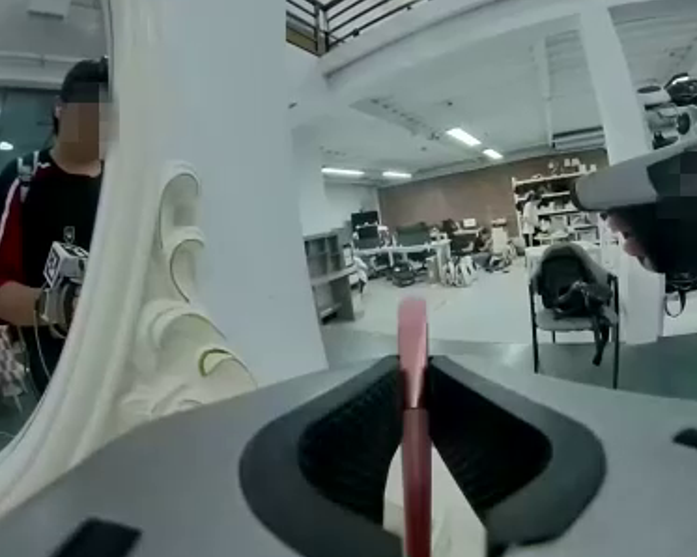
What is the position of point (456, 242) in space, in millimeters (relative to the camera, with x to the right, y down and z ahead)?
(1828, -588, 4507)

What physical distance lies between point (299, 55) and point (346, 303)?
2.982m

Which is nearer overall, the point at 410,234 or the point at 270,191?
the point at 270,191

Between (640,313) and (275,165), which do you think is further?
(640,313)

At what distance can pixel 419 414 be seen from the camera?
10.5cm

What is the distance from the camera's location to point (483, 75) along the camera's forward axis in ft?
7.391

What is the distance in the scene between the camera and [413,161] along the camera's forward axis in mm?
4401

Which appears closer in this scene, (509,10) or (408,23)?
(509,10)

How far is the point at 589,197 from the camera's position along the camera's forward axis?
13.2 centimetres

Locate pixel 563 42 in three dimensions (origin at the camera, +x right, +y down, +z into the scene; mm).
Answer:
(1848, -2063, 1463)

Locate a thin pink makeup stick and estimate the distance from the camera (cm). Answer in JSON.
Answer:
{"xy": [413, 408], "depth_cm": 10.6}

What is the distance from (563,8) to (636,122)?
3.142 feet

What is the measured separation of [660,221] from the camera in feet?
0.364

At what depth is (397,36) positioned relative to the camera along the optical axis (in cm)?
180.4

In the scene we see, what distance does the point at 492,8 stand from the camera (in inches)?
50.40

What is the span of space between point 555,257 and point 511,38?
5.555 ft

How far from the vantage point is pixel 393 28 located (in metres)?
1.800

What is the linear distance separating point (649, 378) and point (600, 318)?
2.038ft
